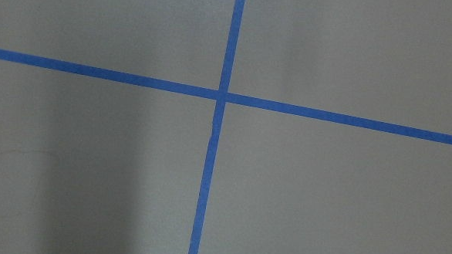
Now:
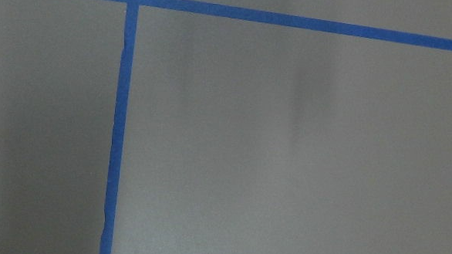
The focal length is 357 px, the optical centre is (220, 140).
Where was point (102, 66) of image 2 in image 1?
[193, 150]
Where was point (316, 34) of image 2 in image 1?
[366, 131]
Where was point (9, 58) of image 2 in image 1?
[120, 140]
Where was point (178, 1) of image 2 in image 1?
[257, 100]
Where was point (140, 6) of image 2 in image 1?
[227, 103]
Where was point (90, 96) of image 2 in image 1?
[182, 173]
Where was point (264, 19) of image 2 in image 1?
[324, 118]
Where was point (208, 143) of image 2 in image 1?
[273, 216]
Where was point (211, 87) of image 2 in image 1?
[279, 170]
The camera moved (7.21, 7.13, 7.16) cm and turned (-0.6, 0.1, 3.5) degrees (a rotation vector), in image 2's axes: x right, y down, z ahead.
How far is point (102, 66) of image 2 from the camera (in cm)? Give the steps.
Match in image 1: (193, 150)
Lens distortion: small
Without the rotation = (193, 150) rotated by (0.6, -0.1, -3.5) degrees = (193, 148)
Parallax in x = 193 − 102 = 91 px
Pixels from centre = 193 − 220 = -27 px
Depth = (focal length × move right − pixels from centre × move ahead) / parallax = (357 × 7.21 − (-27) × 7.16) / 91 = (2573.97 − (-193.32)) / 91 = 2767.29 / 91 = 30.4 cm
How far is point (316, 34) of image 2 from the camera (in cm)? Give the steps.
Match in image 1: (366, 131)
Lens distortion: small
Without the rotation = (366, 131) rotated by (0.6, -0.1, -3.5) degrees = (364, 118)
Parallax in y = 118 − 34 = 84 px
Pixels from centre = 118 − 140 = -22 px
Depth = (focal length × move down − pixels from centre × move ahead) / parallax = (357 × 7.13 − (-22) × 7.16) / 84 = (2545.41 − (-157.52)) / 84 = 2702.93 / 84 = 32.2 cm
